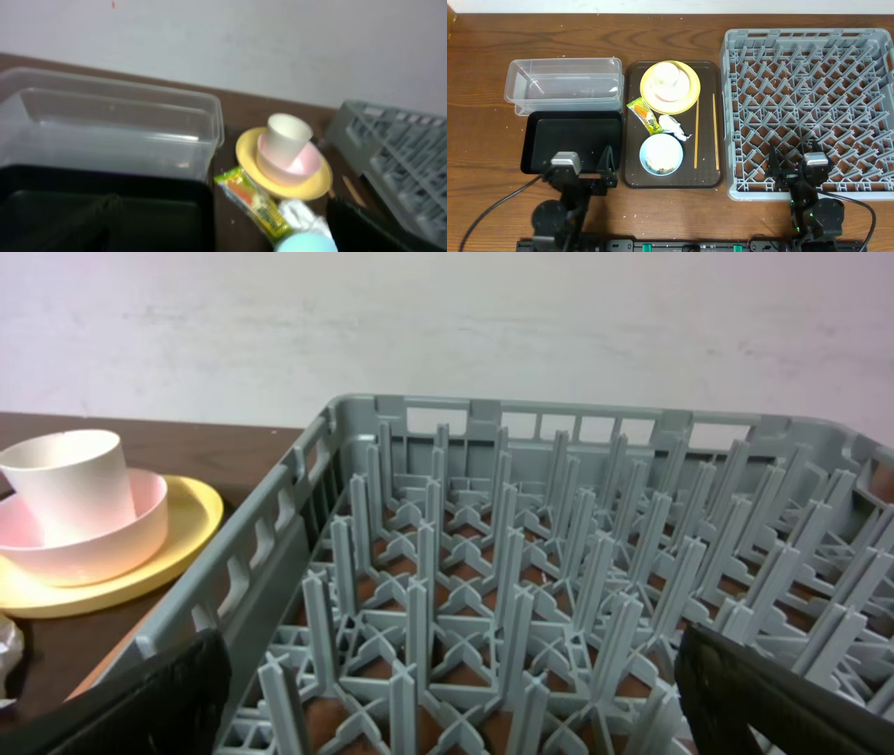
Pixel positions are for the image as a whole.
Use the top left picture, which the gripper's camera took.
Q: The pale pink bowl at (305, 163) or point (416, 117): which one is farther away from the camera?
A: point (416, 117)
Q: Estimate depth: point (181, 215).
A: 31.7 centimetres
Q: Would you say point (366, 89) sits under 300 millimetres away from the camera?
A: nope
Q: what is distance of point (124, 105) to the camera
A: 39.4 centimetres
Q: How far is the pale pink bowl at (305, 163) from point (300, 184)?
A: 4.4 centimetres
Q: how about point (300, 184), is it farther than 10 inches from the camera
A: yep
